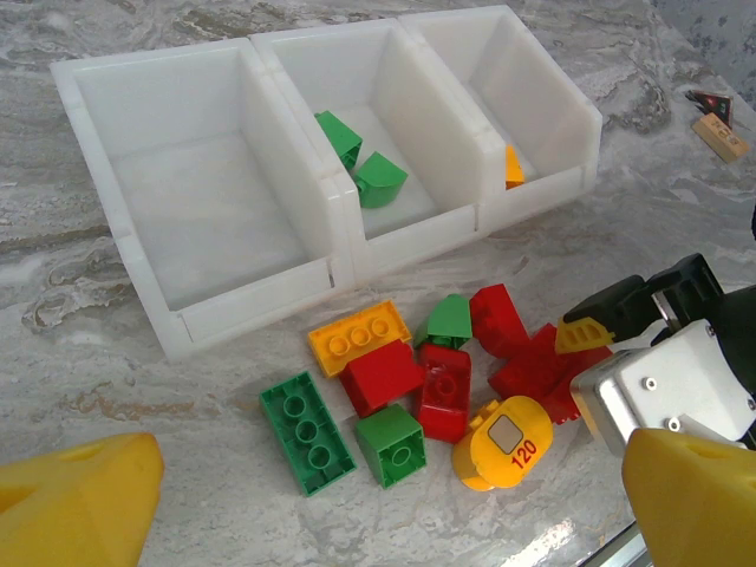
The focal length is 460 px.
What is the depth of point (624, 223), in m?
0.439
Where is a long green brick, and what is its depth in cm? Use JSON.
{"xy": [308, 431], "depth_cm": 26.9}
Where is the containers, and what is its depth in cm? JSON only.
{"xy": [344, 226], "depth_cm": 28.2}
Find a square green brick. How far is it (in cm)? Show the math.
Pixel: (392, 444)
Edge pixels: (377, 411), (408, 474)
Size in pixels = √((408 − 377)² + (474 − 411)²) = 70 px
Real size ≈ 4.2 cm
Depth = focal length × real size / size in pixels = 460 × 4.2 / 70 = 27.6 cm
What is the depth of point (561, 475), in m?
0.312
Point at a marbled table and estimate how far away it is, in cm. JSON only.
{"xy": [96, 391], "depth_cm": 26.5}
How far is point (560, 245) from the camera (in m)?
0.406
